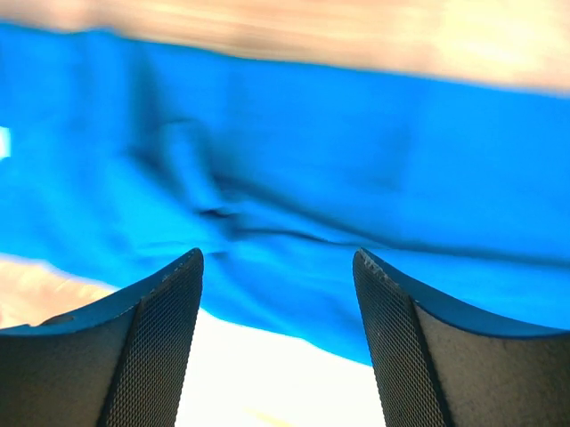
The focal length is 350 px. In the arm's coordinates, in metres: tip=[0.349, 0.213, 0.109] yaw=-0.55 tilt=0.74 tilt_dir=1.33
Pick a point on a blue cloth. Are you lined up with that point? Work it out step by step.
Blue cloth: at (155, 151)
Spot straight below the gripper: (313, 222)
Error right in the image: about -0.113 m
Error up in the image: about 0.047 m
Image right, in the arm's axes = (cos(yaw), sin(yaw)) = (cos(-0.55), sin(-0.55)) = (0.853, -0.523)
Image up, in the arm's axes = (-sin(yaw), cos(yaw)) = (0.523, 0.853)
Move = error right * image right + error up * image up = -0.113 * (0.853, -0.523) + 0.047 * (0.523, 0.853) = (-0.072, 0.099) m
New position = tip + move = (0.349, 0.213) + (-0.072, 0.099) = (0.277, 0.312) m
Length of the move = sqrt((-0.072)^2 + 0.099^2) = 0.122 m
Lined up (within 0.02 m)? 0.122 >= 0.02, so no
